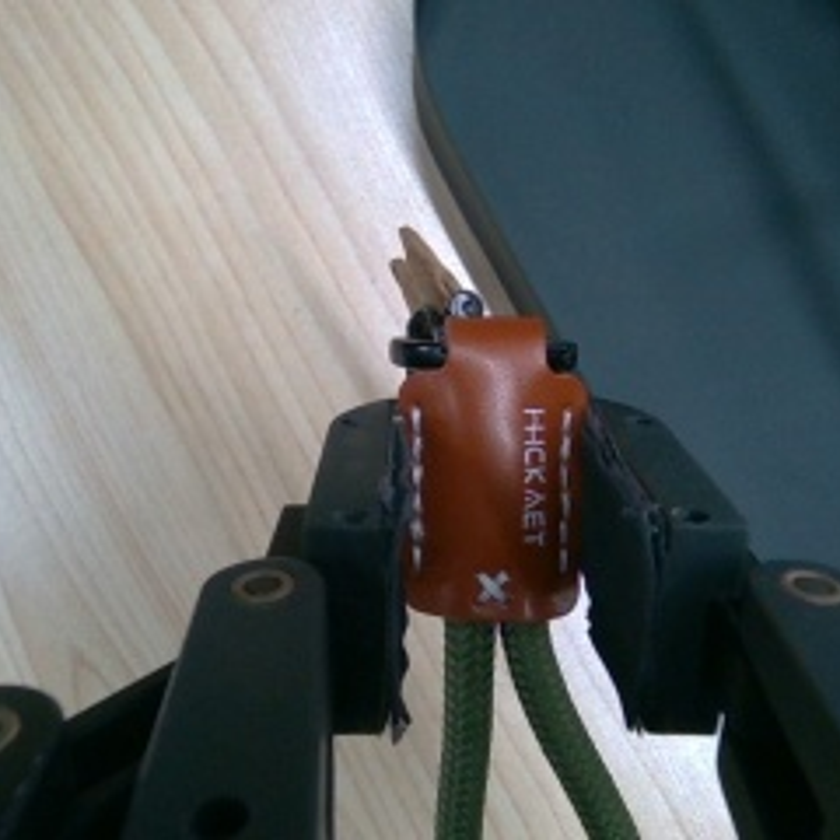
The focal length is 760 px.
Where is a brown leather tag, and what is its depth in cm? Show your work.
Pixel: (491, 411)
Endpoints: (493, 320), (493, 621)
Size in pixels = 621 - 320 = 301 px
True size ≈ 3.7 cm
Depth = focal length · true size / size in pixels = 760 · 3.7 / 301 = 9.3 cm
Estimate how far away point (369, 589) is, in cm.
7.5
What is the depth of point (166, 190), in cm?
23.6
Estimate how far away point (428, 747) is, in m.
0.226
